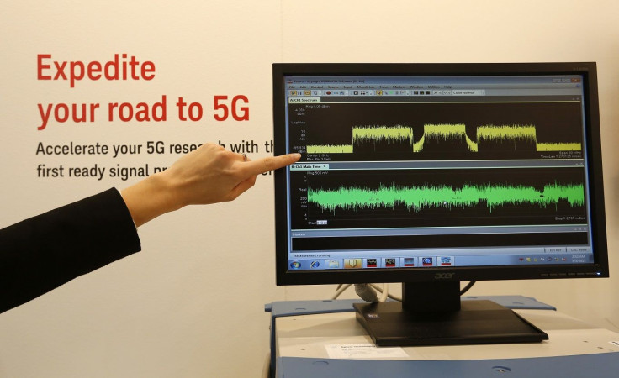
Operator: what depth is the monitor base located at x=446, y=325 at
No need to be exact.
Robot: The monitor base located at x=446, y=325 sits about 110 centimeters away.
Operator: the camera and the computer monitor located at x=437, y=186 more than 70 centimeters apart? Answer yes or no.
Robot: Yes
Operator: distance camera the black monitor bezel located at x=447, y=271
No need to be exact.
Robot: It's 111 centimeters away.
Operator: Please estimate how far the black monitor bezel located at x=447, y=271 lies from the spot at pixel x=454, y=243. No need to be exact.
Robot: 4 centimeters or so.
